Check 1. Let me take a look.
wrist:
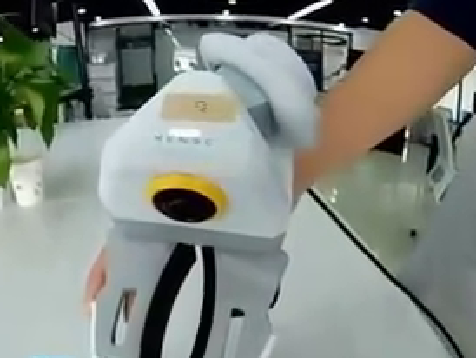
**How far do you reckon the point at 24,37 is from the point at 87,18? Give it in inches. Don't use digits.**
Two hundred nineteen inches.

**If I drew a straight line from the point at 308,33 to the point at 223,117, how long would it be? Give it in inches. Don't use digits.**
Two hundred forty-four inches.

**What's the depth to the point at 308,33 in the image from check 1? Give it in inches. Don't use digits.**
Two hundred twenty-four inches.

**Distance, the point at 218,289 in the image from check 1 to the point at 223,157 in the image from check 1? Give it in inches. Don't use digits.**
Three inches.

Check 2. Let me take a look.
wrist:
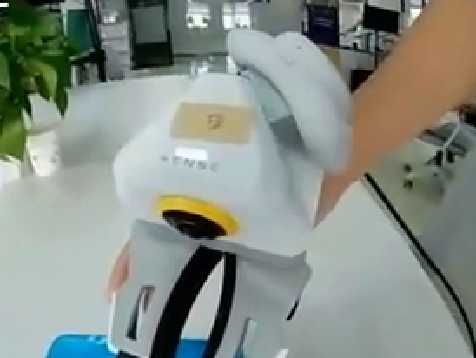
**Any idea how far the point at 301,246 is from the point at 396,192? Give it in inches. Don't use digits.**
Ninety-nine inches.

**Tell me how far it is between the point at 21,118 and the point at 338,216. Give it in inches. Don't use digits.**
Eighteen inches.

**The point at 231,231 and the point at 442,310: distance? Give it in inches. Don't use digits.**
Twelve inches.

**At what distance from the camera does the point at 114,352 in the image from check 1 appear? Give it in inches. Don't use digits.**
Five inches.

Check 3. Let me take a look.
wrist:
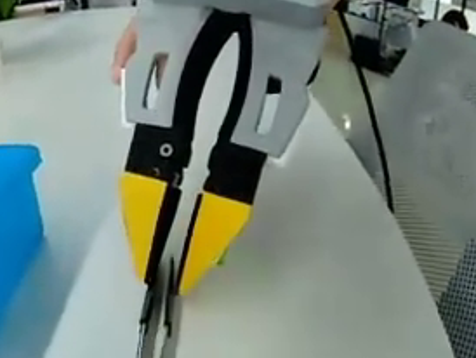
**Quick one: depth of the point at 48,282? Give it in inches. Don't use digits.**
Six inches.

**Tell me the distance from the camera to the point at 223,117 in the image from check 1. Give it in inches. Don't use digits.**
Five inches.

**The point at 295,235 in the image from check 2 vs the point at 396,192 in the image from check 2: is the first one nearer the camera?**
Yes.

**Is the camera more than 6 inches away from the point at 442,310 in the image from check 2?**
Yes.

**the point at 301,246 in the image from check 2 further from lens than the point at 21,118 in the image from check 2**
No.

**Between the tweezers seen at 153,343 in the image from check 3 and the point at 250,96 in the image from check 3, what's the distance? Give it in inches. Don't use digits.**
Four inches.

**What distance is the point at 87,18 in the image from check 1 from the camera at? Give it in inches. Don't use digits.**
Two hundred three inches.

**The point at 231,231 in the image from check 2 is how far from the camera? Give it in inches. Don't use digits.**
Five inches.

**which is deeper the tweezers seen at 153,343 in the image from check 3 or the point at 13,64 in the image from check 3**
The point at 13,64 in the image from check 3.

